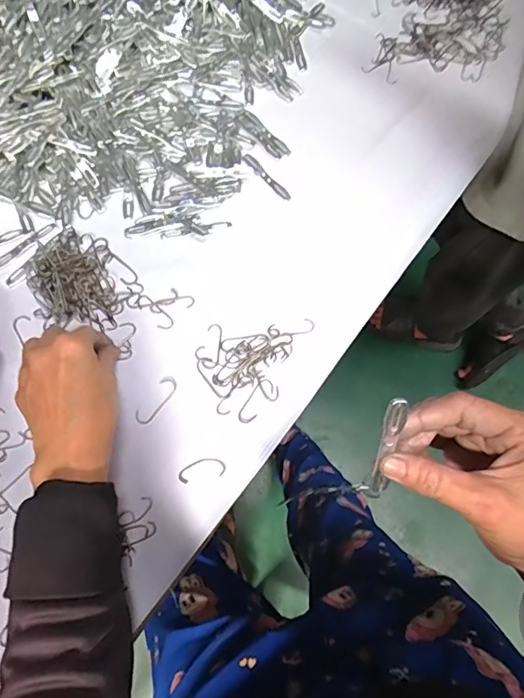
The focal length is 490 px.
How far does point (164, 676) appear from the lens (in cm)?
48.7

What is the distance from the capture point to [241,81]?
0.539m

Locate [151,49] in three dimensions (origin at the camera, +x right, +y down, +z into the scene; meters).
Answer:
(-0.117, -0.318, 0.522)

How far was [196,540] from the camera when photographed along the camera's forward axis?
1.304 ft

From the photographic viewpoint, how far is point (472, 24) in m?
0.584

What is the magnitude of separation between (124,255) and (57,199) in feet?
0.299

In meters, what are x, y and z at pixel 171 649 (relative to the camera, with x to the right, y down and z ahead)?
(-0.090, 0.302, 0.494)

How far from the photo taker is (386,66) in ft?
1.828

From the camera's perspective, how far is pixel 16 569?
305 mm

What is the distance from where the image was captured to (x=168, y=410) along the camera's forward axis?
0.428 m

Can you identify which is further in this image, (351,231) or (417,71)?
(417,71)

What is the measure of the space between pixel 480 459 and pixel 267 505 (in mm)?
909

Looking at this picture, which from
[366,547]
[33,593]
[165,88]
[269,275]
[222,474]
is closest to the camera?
[33,593]

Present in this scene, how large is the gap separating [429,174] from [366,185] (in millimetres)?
66

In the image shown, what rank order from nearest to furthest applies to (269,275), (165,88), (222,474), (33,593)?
(33,593) < (222,474) < (269,275) < (165,88)

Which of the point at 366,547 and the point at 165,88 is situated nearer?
the point at 165,88

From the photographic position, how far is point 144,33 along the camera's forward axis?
0.518m

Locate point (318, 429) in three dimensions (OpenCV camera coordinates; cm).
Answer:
(13.5, 19.4, 118.6)

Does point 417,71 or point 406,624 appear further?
point 417,71

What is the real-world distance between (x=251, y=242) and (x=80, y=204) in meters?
0.172

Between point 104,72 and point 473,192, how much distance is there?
0.438 m

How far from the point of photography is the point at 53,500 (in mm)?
309

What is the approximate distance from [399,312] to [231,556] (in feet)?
2.311
